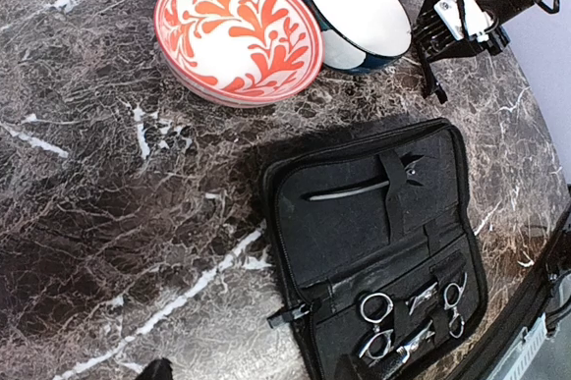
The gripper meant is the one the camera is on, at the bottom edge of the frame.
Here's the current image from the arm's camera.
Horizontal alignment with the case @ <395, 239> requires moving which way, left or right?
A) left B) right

B

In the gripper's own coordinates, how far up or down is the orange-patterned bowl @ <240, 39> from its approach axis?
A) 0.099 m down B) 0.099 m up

B

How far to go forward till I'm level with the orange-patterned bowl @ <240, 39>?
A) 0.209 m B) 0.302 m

A

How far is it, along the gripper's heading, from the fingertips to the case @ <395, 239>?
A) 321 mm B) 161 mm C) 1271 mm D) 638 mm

B

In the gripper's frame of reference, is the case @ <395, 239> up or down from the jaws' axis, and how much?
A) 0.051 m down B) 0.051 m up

A

